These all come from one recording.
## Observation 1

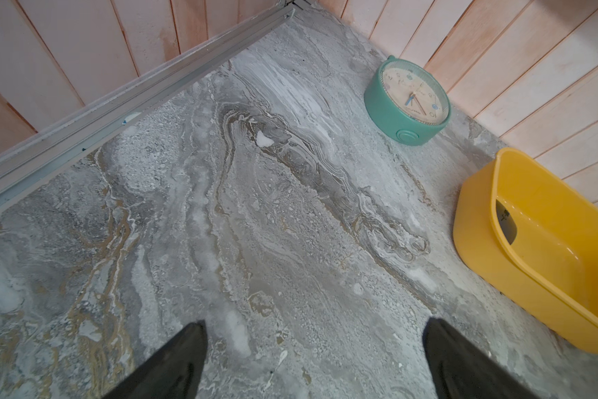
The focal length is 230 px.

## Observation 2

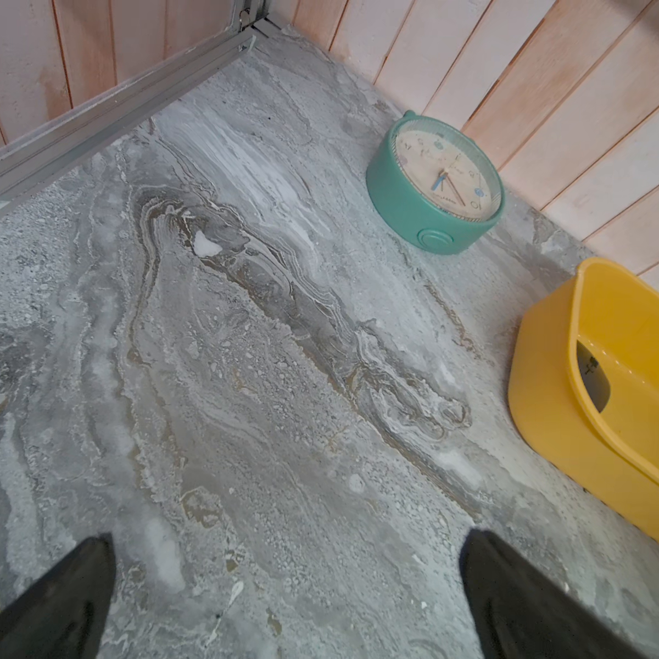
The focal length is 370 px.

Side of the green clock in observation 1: right.
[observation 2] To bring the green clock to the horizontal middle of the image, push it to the left.
